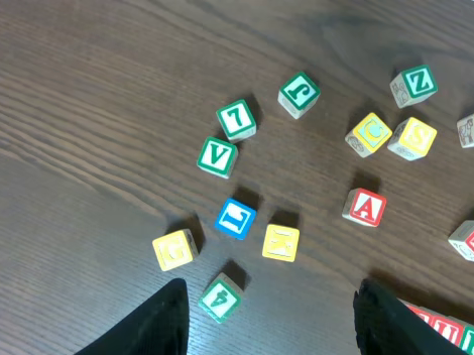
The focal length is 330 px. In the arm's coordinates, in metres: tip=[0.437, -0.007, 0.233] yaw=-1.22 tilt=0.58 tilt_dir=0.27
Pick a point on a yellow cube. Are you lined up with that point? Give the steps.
Yellow cube: pixel (279, 245)
Going straight down, the gripper lands at: (255, 244)
Gap right in the image ≈ 0.022 m
Gap up in the image ≈ 0.001 m
Image right, in the arm's axes = (cos(yaw), sin(yaw)) = (cos(-1.22), sin(-1.22)) = (0.344, -0.939)
Image up, in the arm's axes = (-sin(yaw), cos(yaw)) = (0.939, 0.344)
Move = gap right × image right + gap up × image up = 0.022 × (0.344, -0.939) + 0.001 × (0.939, 0.344) = (0.009, -0.020) m
Goal = tip + move = (0.437, -0.007) + (0.009, -0.020) = (0.446, -0.027) m
Length of the move = √(0.009² + (-0.020)²) = 0.022 m
Lined up (within 0.02 m)? 0.022 ≥ 0.02, so no
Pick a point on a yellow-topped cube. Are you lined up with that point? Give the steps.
Yellow-topped cube: pixel (173, 246)
Going straight down, the gripper lands at: (255, 244)
Gap right in the image ≈ -0.076 m
Gap up in the image ≈ -0.001 m
Image right, in the arm's axes = (cos(yaw), sin(yaw)) = (cos(-1.22), sin(-1.22)) = (0.344, -0.939)
Image up, in the arm's axes = (-sin(yaw), cos(yaw)) = (0.939, 0.344)
Move = gap right × image right + gap up × image up = -0.076 × (0.344, -0.939) + (-0.001) × (0.939, 0.344) = (-0.027, 0.071) m
Goal = tip + move = (0.437, -0.007) + (-0.027, 0.071) = (0.410, 0.064) m
Length of the move = √((-0.027)² + 0.071²) = 0.076 m
Lined up (within 0.02 m)? 0.076 ≥ 0.02, so no
